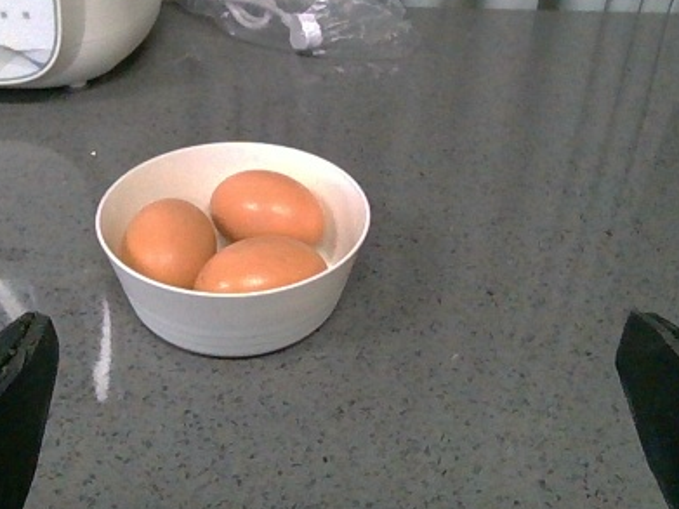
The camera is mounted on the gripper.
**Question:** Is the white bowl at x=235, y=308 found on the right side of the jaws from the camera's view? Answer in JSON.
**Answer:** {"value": false}

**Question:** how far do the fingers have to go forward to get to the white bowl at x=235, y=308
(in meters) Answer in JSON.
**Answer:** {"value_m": 0.127}

